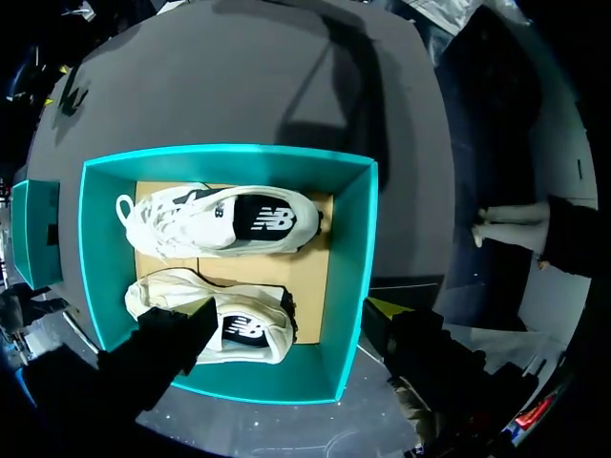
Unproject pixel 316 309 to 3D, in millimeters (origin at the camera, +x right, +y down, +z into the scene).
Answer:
(29, 136, 320)

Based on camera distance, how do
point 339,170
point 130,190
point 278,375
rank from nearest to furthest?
point 339,170 → point 278,375 → point 130,190

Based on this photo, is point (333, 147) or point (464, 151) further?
point (464, 151)

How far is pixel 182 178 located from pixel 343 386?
1.184ft

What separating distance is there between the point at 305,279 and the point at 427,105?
0.456m

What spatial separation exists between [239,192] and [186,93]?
281 mm

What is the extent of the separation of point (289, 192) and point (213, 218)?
0.085 meters

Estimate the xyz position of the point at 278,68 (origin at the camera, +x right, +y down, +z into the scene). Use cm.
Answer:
(-4.0, -30.5, 29.4)

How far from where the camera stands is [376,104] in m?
0.315

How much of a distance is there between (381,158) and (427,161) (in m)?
0.113

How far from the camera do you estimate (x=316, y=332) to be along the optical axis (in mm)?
323

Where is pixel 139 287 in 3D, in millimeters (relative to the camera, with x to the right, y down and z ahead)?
(-250, 93, 234)

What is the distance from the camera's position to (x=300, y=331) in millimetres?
320

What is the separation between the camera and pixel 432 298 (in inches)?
13.85

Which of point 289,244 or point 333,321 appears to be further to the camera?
point 333,321

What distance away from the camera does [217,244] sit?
20.4cm

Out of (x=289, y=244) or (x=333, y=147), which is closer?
(x=289, y=244)

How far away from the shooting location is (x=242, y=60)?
286 millimetres

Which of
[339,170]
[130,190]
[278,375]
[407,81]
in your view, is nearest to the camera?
[339,170]

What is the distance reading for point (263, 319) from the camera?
21.9 cm

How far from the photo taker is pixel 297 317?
0.318m

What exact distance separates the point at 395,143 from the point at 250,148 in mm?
287

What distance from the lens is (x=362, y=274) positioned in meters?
0.187
